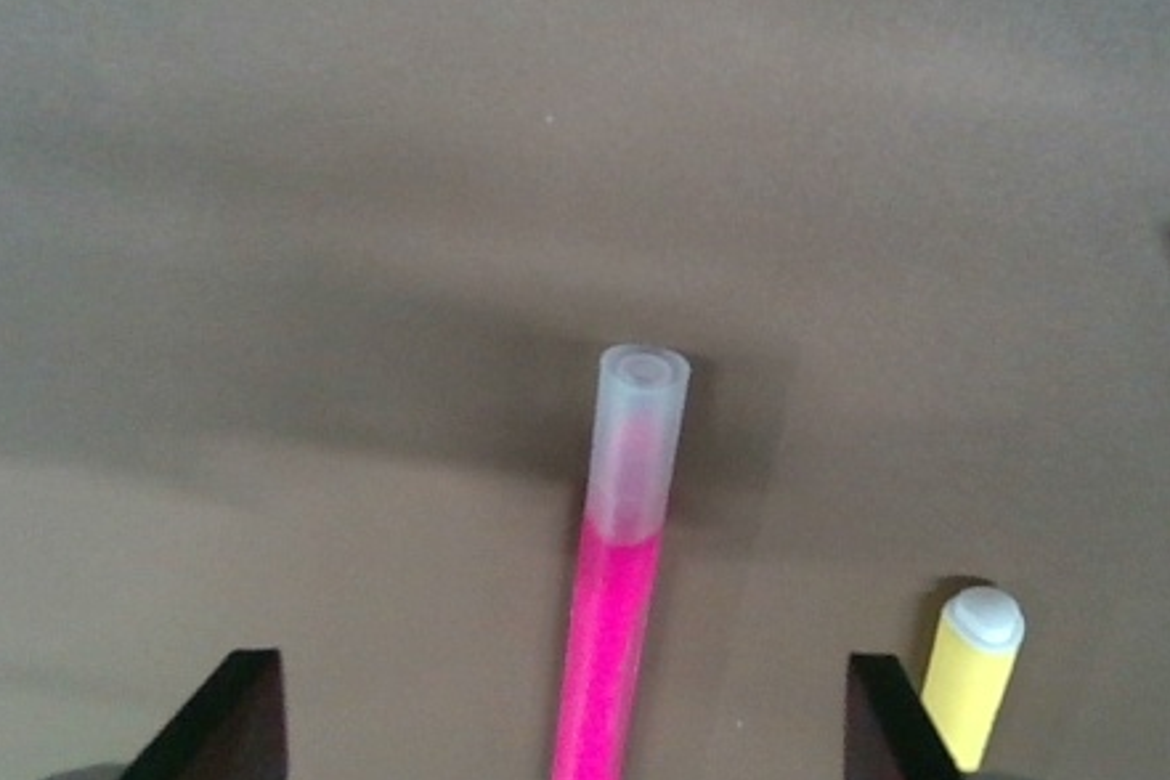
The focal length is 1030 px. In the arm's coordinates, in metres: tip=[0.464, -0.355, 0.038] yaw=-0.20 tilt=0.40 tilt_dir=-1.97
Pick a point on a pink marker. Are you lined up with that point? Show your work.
Pink marker: pixel (614, 600)
Where the gripper would land: (590, 566)
Offset right in the image ≈ 0.004 m
Offset up in the image ≈ -0.008 m
Image right, in the arm's axes = (cos(yaw), sin(yaw)) = (cos(-0.20), sin(-0.20)) = (0.980, -0.199)
Image up, in the arm's axes = (-sin(yaw), cos(yaw)) = (0.199, 0.980)
Move = offset right × image right + offset up × image up = 0.004 × (0.980, -0.199) + (-0.008) × (0.199, 0.980) = (0.002, -0.009) m
Goal = tip + move = (0.464, -0.355) + (0.002, -0.009) = (0.466, -0.364) m
Distance to move = √(0.002² + (-0.009)²) = 0.009 m
Lined up (within 0.02 m)? 0.009 < 0.02, so yes
